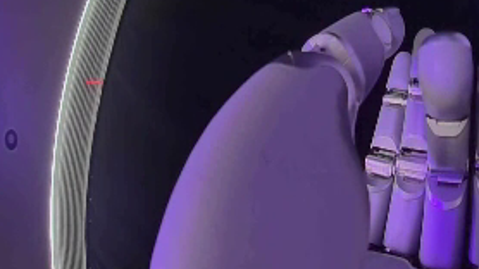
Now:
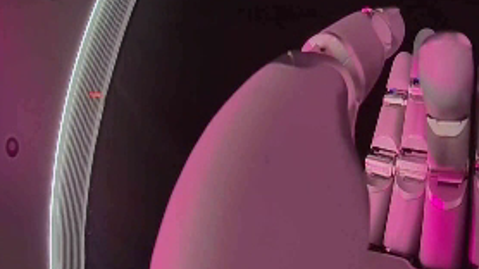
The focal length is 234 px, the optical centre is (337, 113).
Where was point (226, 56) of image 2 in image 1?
[222, 35]
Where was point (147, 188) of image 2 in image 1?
[146, 172]
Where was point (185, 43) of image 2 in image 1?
[181, 25]
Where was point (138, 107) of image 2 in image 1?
[136, 92]
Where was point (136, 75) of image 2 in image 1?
[133, 59]
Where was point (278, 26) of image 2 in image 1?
[274, 4]
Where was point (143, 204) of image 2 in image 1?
[143, 187]
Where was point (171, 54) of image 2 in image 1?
[167, 36]
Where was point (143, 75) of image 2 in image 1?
[140, 59]
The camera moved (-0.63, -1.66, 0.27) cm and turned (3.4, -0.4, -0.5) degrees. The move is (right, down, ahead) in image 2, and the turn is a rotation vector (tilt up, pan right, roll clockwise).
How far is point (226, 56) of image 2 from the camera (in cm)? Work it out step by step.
Same point in image 1: (222, 35)
Lens distortion: too large to triangulate
Estimated depth ≈ 82.3 cm
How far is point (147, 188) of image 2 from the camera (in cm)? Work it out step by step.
Same point in image 1: (146, 172)
Lens distortion: too large to triangulate
Estimated depth ≈ 81.8 cm
